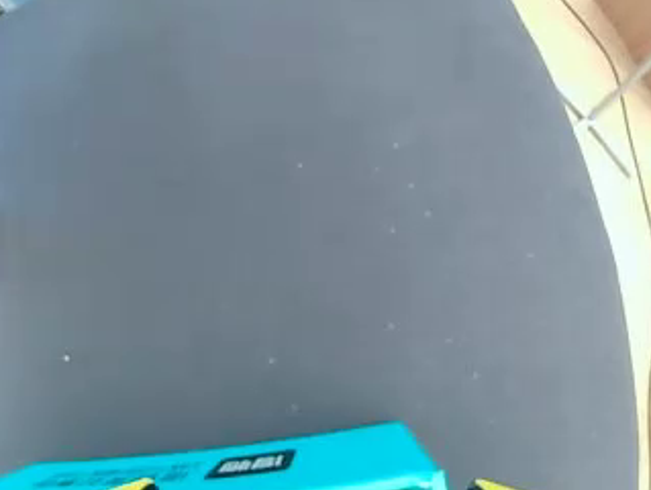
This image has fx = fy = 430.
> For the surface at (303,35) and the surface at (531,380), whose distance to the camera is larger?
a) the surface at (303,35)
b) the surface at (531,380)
a) the surface at (303,35)
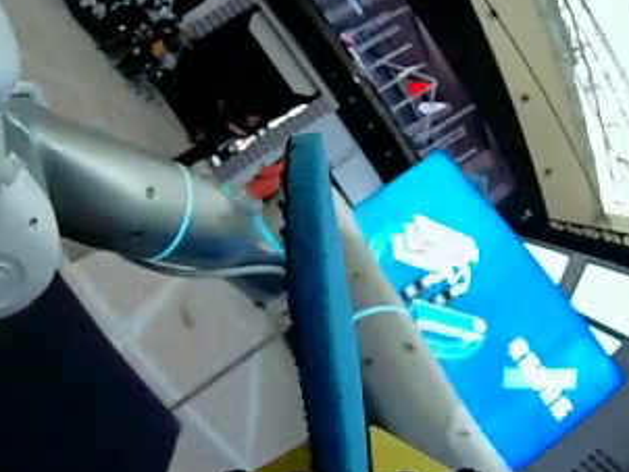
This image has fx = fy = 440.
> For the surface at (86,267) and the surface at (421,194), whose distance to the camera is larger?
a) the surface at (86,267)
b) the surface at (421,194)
a) the surface at (86,267)
